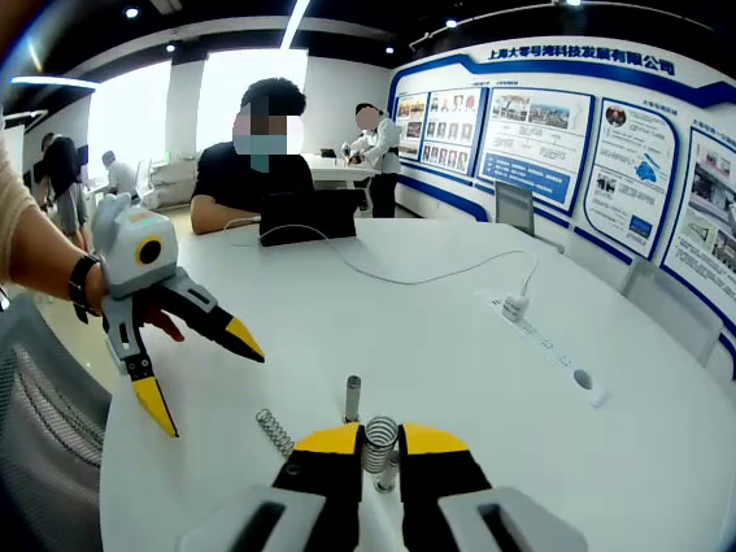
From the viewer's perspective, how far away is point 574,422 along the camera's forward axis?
22.2 cm

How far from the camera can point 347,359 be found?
303 millimetres

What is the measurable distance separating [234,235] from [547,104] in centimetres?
248.3

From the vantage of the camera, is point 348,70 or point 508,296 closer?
point 508,296

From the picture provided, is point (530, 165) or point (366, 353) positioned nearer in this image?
point (366, 353)

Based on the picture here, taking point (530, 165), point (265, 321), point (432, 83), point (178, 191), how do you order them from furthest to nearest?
point (178, 191), point (432, 83), point (530, 165), point (265, 321)

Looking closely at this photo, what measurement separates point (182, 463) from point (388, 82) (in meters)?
4.96

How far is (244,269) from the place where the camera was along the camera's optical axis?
465 millimetres

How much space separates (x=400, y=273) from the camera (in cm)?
50.9

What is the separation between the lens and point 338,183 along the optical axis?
2.12m

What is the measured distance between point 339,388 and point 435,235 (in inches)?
22.49

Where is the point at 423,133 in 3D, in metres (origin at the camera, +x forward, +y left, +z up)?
(3.309, -0.727, 1.953)

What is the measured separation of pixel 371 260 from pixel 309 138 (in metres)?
3.93

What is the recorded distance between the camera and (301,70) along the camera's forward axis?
10.398ft

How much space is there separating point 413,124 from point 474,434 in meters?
4.08

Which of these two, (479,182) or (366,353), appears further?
(479,182)

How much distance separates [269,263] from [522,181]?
2367mm

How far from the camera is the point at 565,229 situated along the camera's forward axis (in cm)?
174.1

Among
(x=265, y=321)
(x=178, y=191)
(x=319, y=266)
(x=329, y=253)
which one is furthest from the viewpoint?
(x=178, y=191)

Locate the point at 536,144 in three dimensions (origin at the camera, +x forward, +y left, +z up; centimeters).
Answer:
(183.8, -142.4, 116.7)

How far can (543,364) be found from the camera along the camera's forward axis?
0.31m

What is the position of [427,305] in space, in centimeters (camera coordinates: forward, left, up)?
(42.0, -9.3, -4.6)

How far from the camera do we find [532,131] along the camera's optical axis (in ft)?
6.03
